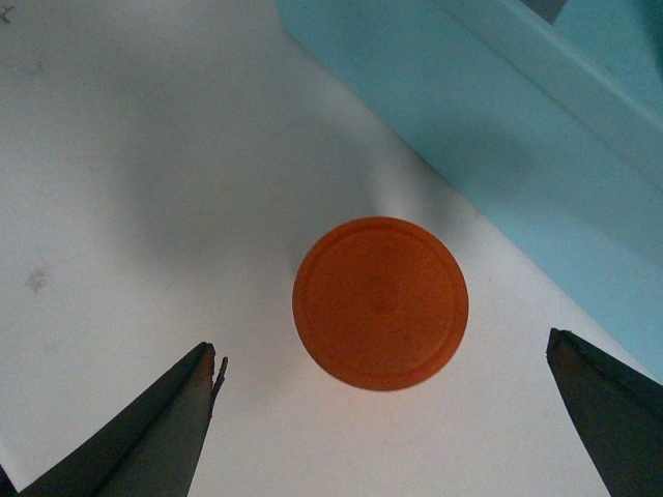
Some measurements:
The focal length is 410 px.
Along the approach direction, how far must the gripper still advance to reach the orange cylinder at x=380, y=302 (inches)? around 0.4 in
